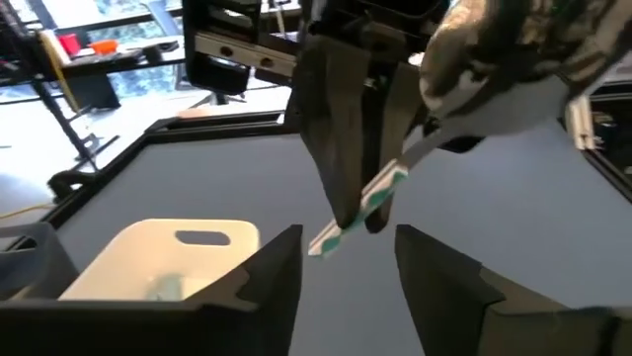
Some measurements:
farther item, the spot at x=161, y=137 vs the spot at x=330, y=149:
The spot at x=161, y=137.
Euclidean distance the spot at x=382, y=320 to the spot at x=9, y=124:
437.6 centimetres.
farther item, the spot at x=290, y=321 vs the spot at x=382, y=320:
The spot at x=382, y=320.
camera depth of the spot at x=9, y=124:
319.8 centimetres.
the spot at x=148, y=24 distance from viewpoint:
297.3 centimetres.
